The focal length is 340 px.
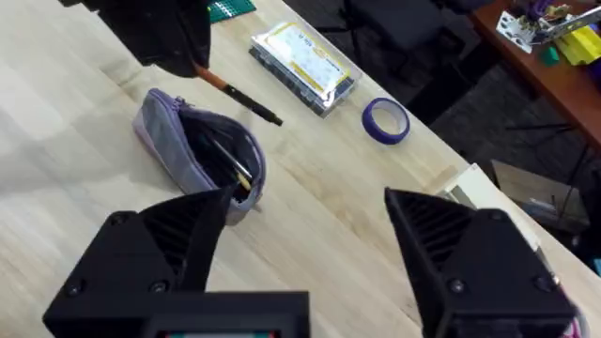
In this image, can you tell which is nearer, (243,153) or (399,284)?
(243,153)

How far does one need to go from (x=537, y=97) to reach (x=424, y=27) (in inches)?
60.00

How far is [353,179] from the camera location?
24.12 inches

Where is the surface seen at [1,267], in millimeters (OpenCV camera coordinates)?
(-351, 120, 397)

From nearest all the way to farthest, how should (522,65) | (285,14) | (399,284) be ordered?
(399,284) < (285,14) < (522,65)

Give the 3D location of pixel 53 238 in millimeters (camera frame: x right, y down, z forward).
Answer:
(-312, 93, 426)

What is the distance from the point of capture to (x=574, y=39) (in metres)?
1.25

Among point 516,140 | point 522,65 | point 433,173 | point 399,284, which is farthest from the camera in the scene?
point 516,140

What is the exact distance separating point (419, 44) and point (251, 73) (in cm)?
128.0

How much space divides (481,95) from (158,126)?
244.1 centimetres

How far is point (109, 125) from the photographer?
1.676 feet

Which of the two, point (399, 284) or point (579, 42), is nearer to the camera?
point (399, 284)

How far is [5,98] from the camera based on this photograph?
0.48 meters

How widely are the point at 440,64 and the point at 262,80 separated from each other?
2.00 meters

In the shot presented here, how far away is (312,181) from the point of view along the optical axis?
583mm

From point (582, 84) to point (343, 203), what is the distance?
3.994ft

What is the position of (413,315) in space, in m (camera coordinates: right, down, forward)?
(0.171, 0.238, 0.537)

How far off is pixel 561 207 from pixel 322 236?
198.4 centimetres

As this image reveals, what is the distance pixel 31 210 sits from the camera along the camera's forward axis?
1.414 feet

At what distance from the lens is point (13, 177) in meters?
0.44

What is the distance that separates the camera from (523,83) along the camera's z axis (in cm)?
263.5

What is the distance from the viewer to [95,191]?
1.529 feet

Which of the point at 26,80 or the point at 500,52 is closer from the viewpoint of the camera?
the point at 26,80
